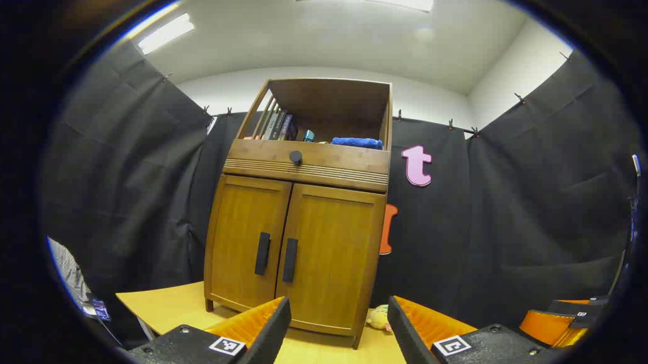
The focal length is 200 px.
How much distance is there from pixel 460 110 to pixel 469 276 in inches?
73.27

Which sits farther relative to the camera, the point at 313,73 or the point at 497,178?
the point at 313,73

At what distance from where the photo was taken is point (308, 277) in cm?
52.1

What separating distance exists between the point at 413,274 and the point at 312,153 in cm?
87.9

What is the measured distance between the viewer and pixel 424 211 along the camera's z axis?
0.983 m

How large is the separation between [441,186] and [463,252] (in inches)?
17.74

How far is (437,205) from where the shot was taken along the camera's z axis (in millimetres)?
974

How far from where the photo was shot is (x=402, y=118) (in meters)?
1.175

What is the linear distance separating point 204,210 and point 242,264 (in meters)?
0.854

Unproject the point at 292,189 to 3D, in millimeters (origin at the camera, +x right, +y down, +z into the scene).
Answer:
(-97, 25, 601)

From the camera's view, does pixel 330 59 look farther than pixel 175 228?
Yes

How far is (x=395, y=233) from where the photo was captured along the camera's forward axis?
38.72 inches

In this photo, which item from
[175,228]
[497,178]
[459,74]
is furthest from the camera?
[459,74]

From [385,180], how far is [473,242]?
2.514 feet

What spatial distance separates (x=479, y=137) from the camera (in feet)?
3.018

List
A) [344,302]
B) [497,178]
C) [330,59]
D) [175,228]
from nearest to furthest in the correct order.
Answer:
1. [344,302]
2. [497,178]
3. [175,228]
4. [330,59]

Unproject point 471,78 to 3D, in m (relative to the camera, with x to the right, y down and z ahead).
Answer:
(1.507, -1.328, 1.422)

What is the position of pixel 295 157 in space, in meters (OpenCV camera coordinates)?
(-0.086, -0.085, 0.598)

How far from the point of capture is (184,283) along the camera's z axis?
89.3 centimetres

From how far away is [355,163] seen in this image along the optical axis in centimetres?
58.5

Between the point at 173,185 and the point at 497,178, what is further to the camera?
the point at 173,185

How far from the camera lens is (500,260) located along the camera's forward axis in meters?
0.579

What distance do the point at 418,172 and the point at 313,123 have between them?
0.669 m
